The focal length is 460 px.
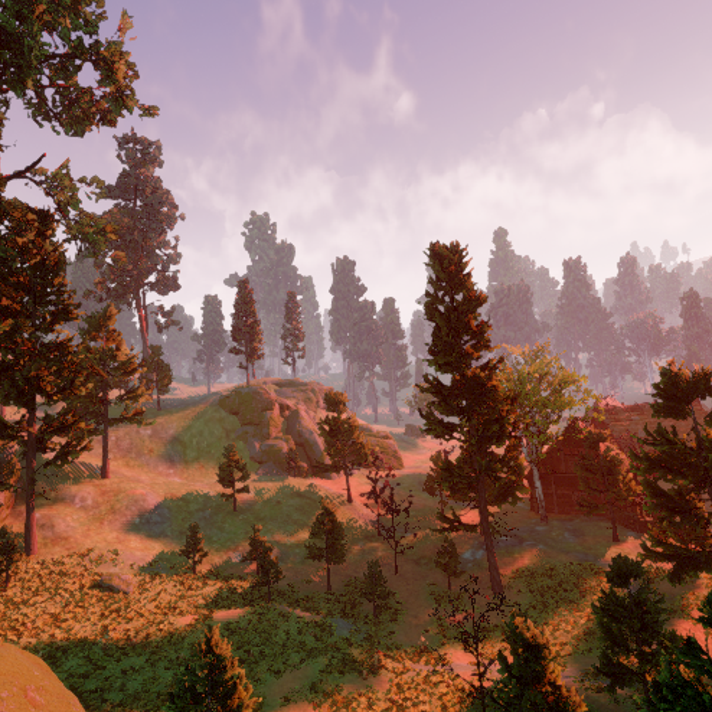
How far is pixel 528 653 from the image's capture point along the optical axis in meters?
14.5

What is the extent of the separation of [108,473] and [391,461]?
113ft

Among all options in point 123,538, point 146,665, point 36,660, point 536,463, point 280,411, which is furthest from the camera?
point 280,411

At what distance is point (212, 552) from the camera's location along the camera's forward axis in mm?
36943

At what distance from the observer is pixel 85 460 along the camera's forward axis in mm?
47203

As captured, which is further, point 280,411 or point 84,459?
point 280,411

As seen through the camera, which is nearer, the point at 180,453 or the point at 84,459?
the point at 84,459

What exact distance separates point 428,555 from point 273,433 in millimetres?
25847

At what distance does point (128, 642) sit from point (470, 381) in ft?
79.0

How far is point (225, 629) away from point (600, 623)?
18.7m

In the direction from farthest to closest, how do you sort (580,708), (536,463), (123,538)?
(536,463), (123,538), (580,708)

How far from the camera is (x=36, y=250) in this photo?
2913 cm

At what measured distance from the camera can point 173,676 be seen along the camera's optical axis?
69.8ft

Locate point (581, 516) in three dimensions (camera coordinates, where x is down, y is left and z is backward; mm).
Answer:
(14524, -20321, -42928)

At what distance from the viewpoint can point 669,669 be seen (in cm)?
1125

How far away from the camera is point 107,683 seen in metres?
19.7

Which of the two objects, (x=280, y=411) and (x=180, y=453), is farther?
(x=280, y=411)

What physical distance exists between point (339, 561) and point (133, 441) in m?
31.8

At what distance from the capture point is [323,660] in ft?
78.1

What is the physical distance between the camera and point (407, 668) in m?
23.8

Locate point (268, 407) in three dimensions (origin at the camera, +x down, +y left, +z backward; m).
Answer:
(6.41, 11.19, -58.04)

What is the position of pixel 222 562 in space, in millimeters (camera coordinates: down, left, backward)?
(16147, 10539, -36053)

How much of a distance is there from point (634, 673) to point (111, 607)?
2595 cm
